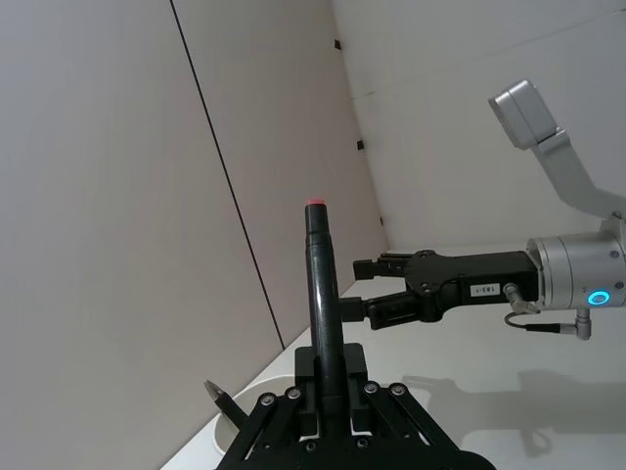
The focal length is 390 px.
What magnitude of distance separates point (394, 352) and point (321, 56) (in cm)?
52.7

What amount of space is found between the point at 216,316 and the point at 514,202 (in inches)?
21.67

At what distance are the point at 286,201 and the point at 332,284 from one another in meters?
0.448

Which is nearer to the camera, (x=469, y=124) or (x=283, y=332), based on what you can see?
(x=283, y=332)

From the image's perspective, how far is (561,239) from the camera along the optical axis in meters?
0.289

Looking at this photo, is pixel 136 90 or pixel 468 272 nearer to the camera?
pixel 468 272

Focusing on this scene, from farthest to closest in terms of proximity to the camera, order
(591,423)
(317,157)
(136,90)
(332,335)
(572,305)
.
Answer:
(317,157) > (136,90) > (591,423) > (572,305) > (332,335)

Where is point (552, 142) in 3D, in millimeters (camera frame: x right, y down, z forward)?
(160, -59, 257)

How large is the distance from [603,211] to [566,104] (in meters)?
0.428

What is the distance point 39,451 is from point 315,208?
34.9cm

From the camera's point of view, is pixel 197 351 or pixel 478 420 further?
pixel 197 351

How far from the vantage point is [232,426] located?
11.74 inches

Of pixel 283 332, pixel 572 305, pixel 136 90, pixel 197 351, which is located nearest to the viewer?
pixel 572 305

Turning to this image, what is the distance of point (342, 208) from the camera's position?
0.737 metres

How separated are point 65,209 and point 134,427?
23.5 cm

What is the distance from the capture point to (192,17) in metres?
0.486

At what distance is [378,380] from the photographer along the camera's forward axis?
474 mm

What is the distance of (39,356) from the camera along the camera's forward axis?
13.30 inches

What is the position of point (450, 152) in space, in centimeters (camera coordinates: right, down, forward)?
(25.5, -14.5, 72.2)

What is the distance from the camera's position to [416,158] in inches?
29.98

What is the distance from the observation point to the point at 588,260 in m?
0.269

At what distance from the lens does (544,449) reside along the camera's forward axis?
0.328m

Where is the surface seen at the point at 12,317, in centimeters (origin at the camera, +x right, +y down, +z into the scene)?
(-25.7, 7.5, 32.4)
